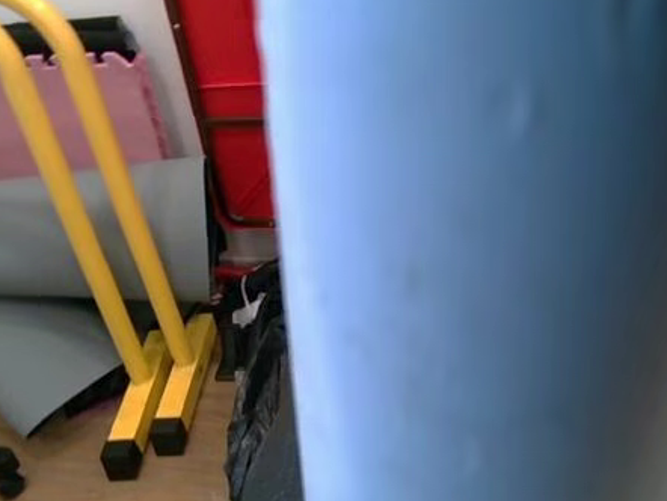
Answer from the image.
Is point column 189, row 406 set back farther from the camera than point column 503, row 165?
yes

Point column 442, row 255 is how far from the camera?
1.5 inches

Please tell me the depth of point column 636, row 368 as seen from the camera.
1.6 inches

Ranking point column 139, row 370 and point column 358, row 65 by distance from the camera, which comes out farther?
point column 139, row 370

